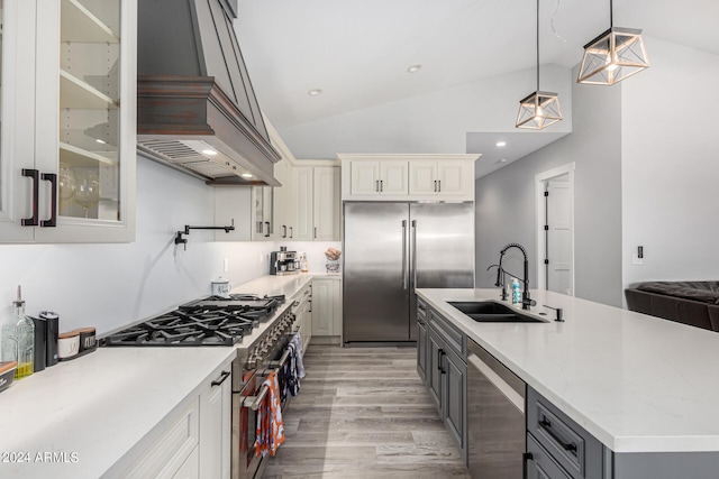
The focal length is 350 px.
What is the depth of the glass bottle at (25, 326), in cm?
115.0
